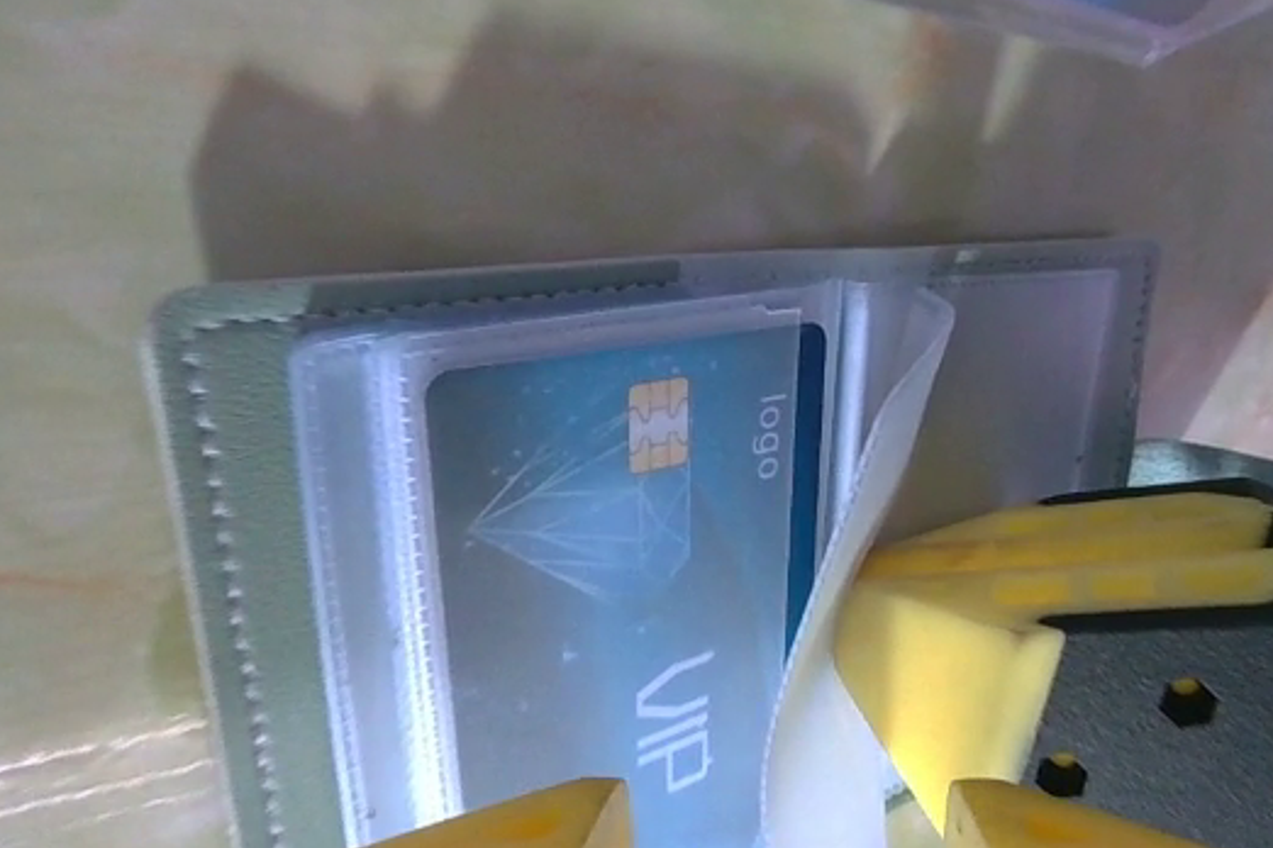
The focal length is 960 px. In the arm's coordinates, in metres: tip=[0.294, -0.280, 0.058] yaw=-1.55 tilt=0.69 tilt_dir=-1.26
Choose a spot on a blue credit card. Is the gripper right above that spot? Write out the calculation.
Blue credit card: pixel (618, 590)
Spot straight below the gripper: (619, 632)
Error right in the image ≈ 0.000 m
Error up in the image ≈ 0.005 m
Image right, in the arm's axes = (cos(yaw), sin(yaw)) = (cos(-1.55), sin(-1.55)) = (0.021, -1.000)
Image up, in the arm's axes = (-sin(yaw), cos(yaw)) = (1.000, 0.021)
Move = error right × image right + error up × image up = 0.000 × (0.021, -1.000) + 0.005 × (1.000, 0.021) = (0.005, 0.000) m
New position = tip + move = (0.294, -0.280) + (0.005, 0.000) = (0.299, -0.280) m
Distance to move = √(0.005² + 0.000²) = 0.005 m
Lined up (within 0.02 m)? 0.005 < 0.02, so yes
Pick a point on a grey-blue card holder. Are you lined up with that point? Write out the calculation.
Grey-blue card holder: pixel (228, 590)
Spot straight below the gripper: (619, 632)
Error right in the image ≈ -0.042 m
Error up in the image ≈ 0.016 m
Image right, in the arm's axes = (cos(yaw), sin(yaw)) = (cos(-1.55), sin(-1.55)) = (0.021, -1.000)
Image up, in the arm's axes = (-sin(yaw), cos(yaw)) = (1.000, 0.021)
Move = error right × image right + error up × image up = -0.042 × (0.021, -1.000) + 0.016 × (1.000, 0.021) = (0.015, 0.042) m
New position = tip + move = (0.294, -0.280) + (0.015, 0.042) = (0.309, -0.238) m
Distance to move = √(0.015² + 0.042²) = 0.045 m
Lined up (within 0.02 m)? 0.045 ≥ 0.02, so no
